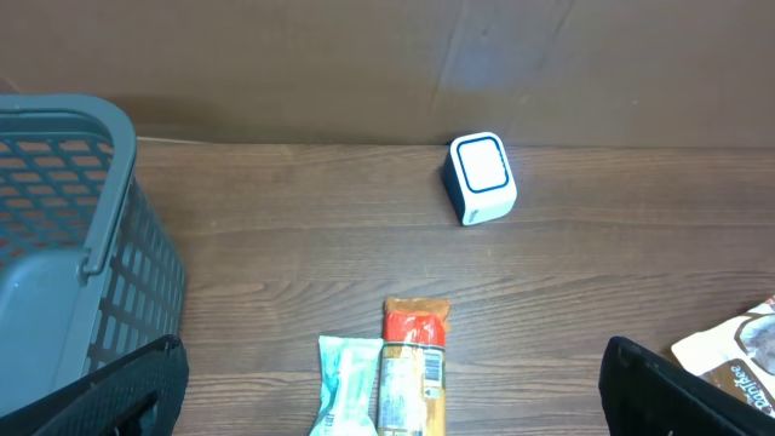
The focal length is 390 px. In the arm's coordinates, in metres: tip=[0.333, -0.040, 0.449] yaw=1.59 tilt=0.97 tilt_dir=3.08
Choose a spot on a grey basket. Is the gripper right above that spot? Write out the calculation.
Grey basket: pixel (92, 279)
Going straight down, the gripper lands at: (346, 423)
Error right in the image ≈ -0.203 m
Error up in the image ≈ 0.088 m
Image right, in the arm's axes = (cos(yaw), sin(yaw)) = (cos(1.59), sin(1.59)) = (-0.019, 1.000)
Image up, in the arm's axes = (-sin(yaw), cos(yaw)) = (-1.000, -0.019)
Move = error right × image right + error up × image up = -0.203 × (-0.019, 1.000) + 0.088 × (-1.000, -0.019) = (-0.084, -0.205) m
Goal = tip + move = (0.333, -0.040) + (-0.084, -0.205) = (0.249, -0.245) m
Distance to move = √((-0.084)² + (-0.205)²) = 0.222 m
Lined up (within 0.02 m)? 0.222 ≥ 0.02, so no
